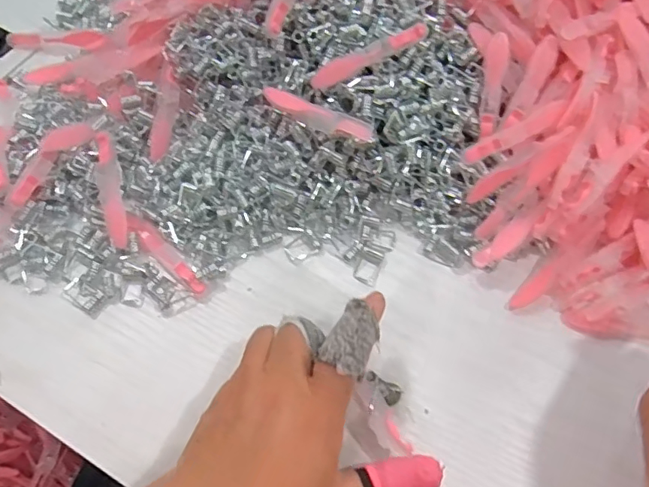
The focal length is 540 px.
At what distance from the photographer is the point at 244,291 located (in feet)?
1.122

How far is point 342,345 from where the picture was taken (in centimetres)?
26.1

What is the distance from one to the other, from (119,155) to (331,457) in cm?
24.2

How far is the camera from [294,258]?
0.355m

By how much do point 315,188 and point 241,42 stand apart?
0.395ft

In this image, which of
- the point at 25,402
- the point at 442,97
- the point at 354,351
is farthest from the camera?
the point at 442,97

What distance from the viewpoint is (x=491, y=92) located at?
1.181 feet

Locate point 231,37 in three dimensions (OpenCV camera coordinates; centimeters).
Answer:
(-6.5, -14.5, 38.4)

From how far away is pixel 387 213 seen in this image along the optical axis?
14.39 inches

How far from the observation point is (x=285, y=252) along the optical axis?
1.167 feet

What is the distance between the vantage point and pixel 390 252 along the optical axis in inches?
14.02

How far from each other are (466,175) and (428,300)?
8.7cm

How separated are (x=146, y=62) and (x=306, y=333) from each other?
237 mm

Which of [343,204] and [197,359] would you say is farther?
[343,204]

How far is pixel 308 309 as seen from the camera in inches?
13.38

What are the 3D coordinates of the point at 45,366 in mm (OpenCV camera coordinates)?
(-162, 71, 317)

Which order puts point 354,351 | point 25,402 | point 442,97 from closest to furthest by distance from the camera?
point 354,351 < point 25,402 < point 442,97

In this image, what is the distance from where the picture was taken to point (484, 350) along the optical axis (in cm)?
32.9

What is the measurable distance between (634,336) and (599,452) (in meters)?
0.077

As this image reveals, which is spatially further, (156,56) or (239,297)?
(156,56)

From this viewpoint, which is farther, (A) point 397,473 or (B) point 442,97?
(B) point 442,97

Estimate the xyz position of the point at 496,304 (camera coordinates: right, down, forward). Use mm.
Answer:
(109, 39, 342)

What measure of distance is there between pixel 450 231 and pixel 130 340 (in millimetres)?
212
